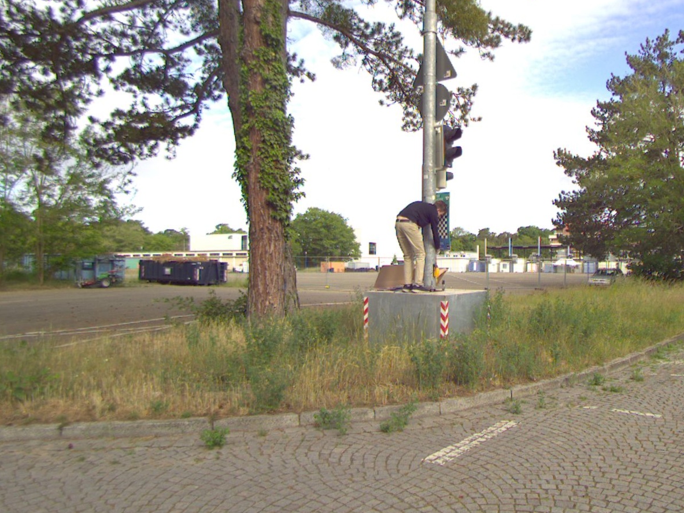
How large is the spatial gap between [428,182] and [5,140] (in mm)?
24281

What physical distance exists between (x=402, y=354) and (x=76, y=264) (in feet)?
99.4

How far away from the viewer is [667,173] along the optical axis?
110ft

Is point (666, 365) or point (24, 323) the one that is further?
point (24, 323)

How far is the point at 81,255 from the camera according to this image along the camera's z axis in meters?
33.2

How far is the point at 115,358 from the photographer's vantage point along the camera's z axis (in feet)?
26.2

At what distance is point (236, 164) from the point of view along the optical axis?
10138 mm

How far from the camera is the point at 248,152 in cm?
1005

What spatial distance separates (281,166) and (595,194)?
36.6 meters

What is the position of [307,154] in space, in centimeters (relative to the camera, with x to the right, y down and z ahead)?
(-101, -304, 1798)

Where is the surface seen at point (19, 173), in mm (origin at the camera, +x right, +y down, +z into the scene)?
(-16114, -4003, 31335)

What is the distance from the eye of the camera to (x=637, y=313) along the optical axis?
12.6 metres

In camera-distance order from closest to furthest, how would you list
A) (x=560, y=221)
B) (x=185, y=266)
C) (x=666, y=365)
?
(x=666, y=365)
(x=185, y=266)
(x=560, y=221)

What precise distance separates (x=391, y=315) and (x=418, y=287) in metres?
0.90

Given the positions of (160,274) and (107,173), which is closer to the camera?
(107,173)

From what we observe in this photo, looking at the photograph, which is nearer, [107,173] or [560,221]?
[107,173]

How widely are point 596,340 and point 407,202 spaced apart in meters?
3.77

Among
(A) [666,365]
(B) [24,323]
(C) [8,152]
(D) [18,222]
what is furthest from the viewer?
(D) [18,222]

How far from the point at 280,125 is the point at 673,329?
987 cm

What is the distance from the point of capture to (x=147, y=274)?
41.6 meters

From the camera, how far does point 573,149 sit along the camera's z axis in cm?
4360

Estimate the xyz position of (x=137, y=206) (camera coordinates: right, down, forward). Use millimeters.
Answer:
(-9887, -2373, 29608)

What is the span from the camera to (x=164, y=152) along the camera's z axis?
15.5 m
